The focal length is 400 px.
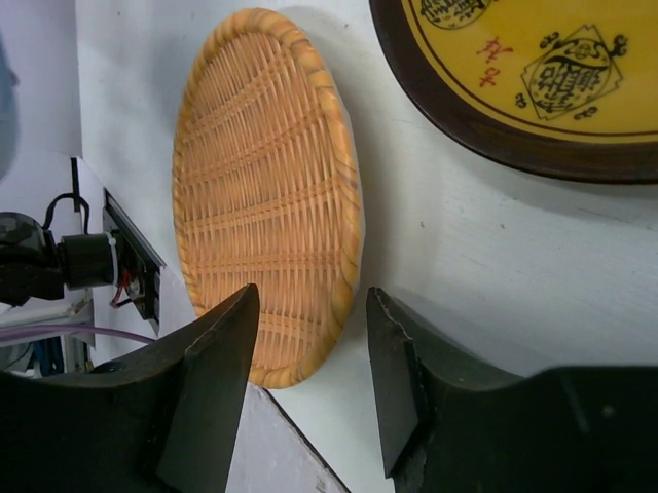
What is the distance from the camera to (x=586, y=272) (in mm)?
100

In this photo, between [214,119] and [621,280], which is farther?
[214,119]

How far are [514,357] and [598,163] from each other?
5.9 centimetres

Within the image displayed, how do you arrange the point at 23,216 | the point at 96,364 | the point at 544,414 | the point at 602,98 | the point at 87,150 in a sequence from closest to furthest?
the point at 544,414
the point at 602,98
the point at 23,216
the point at 87,150
the point at 96,364

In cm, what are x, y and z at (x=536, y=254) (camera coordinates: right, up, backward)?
(5.6, 0.0, -10.9)

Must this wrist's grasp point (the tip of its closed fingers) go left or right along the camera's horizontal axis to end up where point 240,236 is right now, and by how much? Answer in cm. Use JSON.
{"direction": "left", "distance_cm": 4.3}

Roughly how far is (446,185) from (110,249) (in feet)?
1.427

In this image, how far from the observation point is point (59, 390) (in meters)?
0.042

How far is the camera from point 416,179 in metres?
0.138

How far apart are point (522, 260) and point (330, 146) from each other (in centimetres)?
7.5

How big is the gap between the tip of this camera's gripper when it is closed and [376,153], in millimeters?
59

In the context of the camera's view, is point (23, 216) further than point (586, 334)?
Yes

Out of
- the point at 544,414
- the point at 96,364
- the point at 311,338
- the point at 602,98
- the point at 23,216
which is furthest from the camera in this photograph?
the point at 96,364

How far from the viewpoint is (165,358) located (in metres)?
0.080

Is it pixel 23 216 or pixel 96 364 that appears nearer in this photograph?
pixel 23 216

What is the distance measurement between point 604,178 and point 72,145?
0.795 meters

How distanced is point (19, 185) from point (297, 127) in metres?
0.704

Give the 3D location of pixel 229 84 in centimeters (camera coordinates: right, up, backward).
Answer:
(-5.1, 8.7, -20.7)

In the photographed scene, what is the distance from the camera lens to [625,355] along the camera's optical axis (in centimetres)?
9.5

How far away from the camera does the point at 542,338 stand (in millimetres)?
110

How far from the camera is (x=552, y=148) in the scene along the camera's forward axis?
0.093m

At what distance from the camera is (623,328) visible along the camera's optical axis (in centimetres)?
9.4

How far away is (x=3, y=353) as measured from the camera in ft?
3.415

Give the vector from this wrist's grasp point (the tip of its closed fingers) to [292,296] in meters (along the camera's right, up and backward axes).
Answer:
(-0.011, -0.004, -0.036)

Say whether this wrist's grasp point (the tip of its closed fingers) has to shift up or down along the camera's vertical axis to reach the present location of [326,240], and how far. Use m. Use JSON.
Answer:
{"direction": "up", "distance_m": 0.021}

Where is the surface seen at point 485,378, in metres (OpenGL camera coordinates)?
(0.027, -0.021, -0.068)

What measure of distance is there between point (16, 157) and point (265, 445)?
669mm
